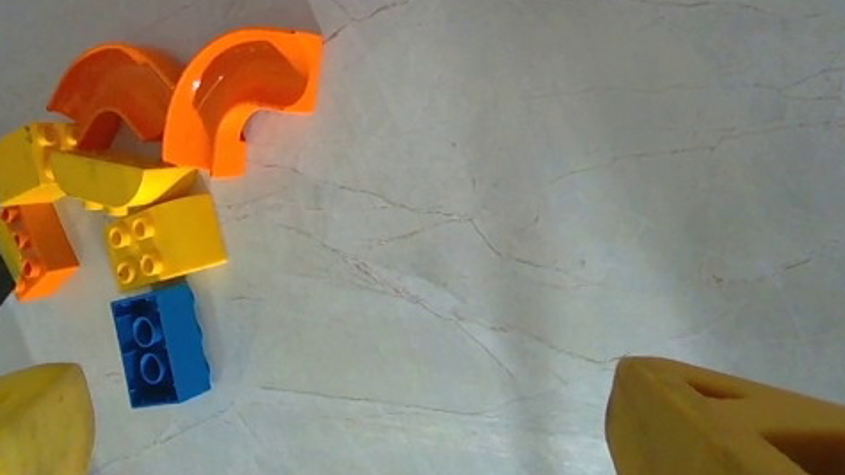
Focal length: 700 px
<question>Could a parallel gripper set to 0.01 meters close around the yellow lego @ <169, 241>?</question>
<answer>no</answer>
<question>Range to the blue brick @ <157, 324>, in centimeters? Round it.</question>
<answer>approx. 30 centimeters</answer>
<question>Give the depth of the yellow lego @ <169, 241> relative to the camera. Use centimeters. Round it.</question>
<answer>approx. 30 centimeters</answer>
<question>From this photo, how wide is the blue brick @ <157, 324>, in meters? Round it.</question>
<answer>approx. 0.04 meters</answer>
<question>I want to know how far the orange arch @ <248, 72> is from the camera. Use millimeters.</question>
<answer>approx. 286 millimeters</answer>
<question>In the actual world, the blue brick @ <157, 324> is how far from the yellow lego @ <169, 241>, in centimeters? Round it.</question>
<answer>approx. 4 centimeters</answer>
